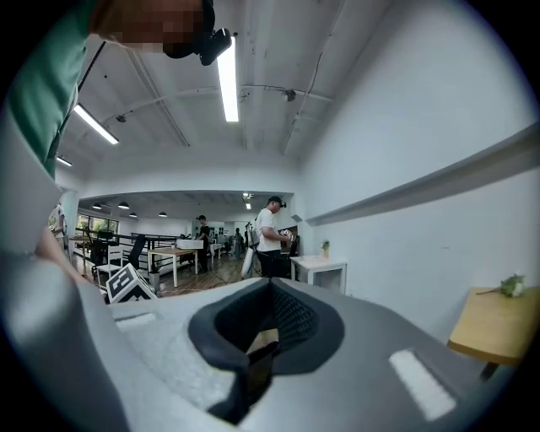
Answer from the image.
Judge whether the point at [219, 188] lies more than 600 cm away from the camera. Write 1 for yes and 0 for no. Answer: 0
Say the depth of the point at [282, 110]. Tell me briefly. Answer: 200 cm.
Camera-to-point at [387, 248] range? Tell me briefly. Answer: 97 cm or so.
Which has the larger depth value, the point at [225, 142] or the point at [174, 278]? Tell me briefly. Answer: The point at [225, 142] is the more distant one.
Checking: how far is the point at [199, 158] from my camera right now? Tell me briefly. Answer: Looks like 283 cm.
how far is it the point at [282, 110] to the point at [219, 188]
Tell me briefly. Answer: Roughly 212 cm in a straight line.
